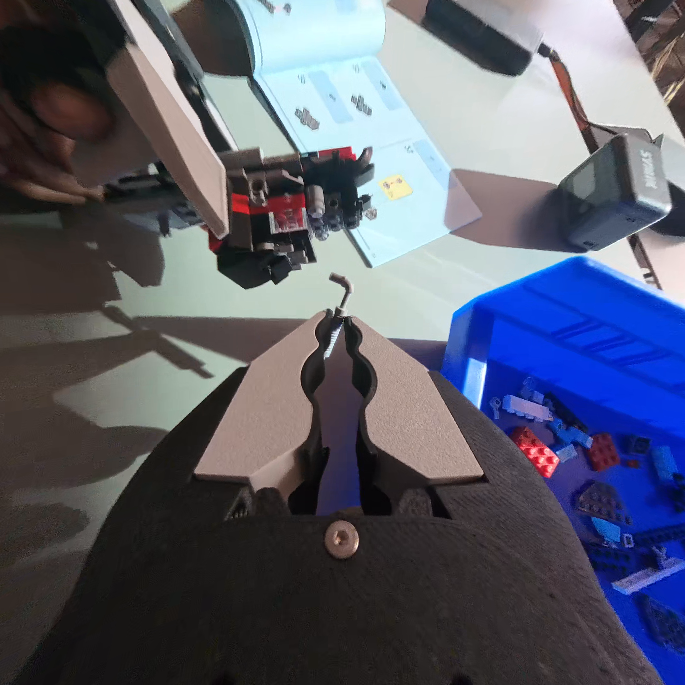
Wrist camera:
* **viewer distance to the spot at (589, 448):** 21.9 cm
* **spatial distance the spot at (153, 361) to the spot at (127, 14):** 15.3 cm
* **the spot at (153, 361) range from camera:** 17.5 cm
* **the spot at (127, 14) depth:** 10.4 cm
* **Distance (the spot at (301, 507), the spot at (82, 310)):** 17.7 cm
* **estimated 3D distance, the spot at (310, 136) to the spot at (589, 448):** 33.5 cm
